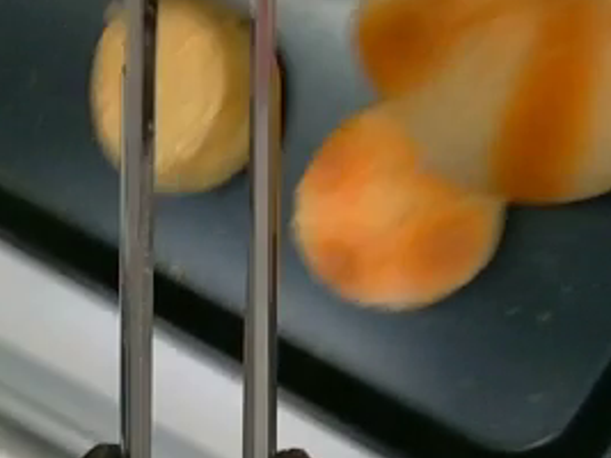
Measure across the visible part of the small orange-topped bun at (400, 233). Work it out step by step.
True size ≈ 6.3 cm
Edge pixels: (311, 164), (465, 283)
Size in the image = √((465 - 311)² + (283 - 164)²) = 195 px
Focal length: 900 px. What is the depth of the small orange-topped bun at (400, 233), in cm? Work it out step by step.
Distance = focal length × true size / size in the image = 900 × 6.3 / 195 = 29.1 cm
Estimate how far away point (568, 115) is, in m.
0.226
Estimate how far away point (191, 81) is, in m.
0.291
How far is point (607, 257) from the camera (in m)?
0.296
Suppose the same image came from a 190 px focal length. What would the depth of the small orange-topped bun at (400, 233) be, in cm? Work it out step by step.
Distance = focal length × true size / size in the image = 190 × 6.3 / 195 = 6.1 cm
